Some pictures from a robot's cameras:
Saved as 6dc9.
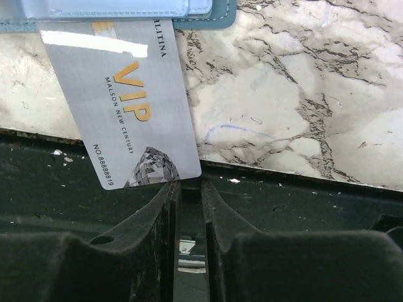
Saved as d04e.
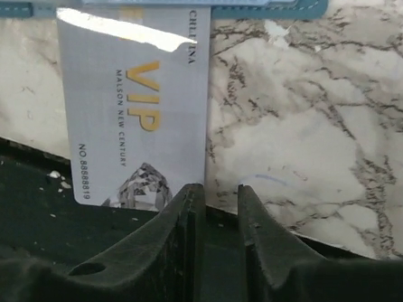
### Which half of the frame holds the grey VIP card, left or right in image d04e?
Left.

